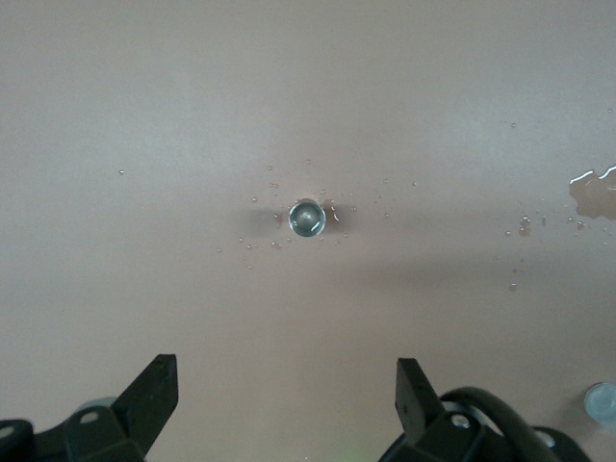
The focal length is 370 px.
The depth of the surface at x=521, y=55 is 570 mm.
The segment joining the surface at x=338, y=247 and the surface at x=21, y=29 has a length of 582 mm.
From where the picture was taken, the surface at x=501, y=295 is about 632 mm away.
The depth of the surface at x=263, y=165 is 591 mm.
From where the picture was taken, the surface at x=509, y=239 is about 616 mm away.
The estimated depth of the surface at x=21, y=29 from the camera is 555 mm.
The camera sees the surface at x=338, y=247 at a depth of 614 mm.
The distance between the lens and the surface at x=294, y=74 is 570 mm.
